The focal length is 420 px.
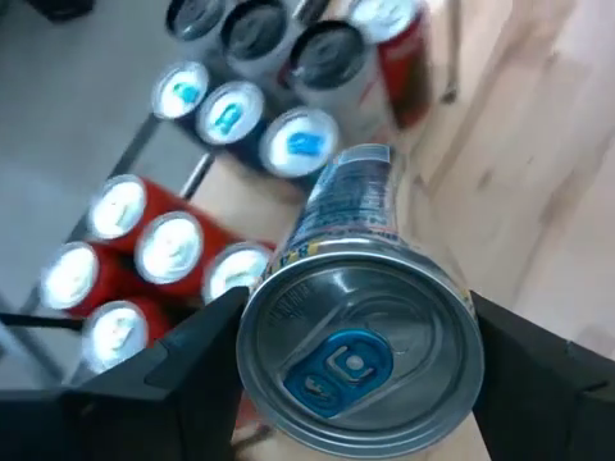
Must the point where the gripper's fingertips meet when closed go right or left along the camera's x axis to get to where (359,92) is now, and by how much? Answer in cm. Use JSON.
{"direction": "right", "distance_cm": 2.3}

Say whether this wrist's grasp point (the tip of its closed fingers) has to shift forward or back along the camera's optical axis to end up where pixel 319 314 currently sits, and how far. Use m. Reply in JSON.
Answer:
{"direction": "back", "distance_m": 0.023}

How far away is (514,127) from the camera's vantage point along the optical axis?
417 millimetres

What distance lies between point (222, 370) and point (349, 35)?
24.8 cm

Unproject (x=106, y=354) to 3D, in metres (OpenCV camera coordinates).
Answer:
(-0.143, 0.088, 0.295)

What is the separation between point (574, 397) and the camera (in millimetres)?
60

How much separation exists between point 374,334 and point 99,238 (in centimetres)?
31.0

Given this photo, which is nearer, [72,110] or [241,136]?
[241,136]

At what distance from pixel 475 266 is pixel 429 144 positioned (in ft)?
0.46

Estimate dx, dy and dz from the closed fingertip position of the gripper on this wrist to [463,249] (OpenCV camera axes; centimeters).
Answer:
(14.0, -0.2, 29.1)

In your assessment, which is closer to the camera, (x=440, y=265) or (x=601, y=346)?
(x=440, y=265)

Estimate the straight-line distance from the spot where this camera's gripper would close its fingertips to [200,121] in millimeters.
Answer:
249

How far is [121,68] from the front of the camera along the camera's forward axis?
1.89m

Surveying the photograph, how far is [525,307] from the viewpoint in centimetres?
36.9

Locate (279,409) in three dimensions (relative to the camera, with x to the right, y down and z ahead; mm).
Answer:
(-6, 40, 92)

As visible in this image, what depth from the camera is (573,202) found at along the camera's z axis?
0.38m

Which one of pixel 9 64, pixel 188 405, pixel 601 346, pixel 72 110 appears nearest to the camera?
pixel 188 405

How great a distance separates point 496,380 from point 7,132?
2.52 meters

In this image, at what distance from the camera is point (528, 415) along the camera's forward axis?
0.233ft

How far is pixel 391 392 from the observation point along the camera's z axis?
0.291 feet

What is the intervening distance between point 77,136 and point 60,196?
0.29 m

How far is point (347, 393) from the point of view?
0.291 feet

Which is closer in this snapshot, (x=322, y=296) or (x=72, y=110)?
(x=322, y=296)

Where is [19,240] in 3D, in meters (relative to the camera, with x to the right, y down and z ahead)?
(-1.249, 0.042, 1.798)

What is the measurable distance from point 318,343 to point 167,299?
0.26 meters

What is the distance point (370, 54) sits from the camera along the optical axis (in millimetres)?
263

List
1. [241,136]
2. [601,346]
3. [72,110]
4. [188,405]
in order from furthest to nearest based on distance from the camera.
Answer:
[72,110] → [601,346] → [241,136] → [188,405]
